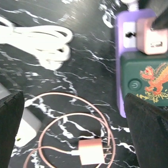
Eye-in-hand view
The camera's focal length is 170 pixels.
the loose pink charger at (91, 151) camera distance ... 29.6 cm.
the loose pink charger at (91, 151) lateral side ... Right.
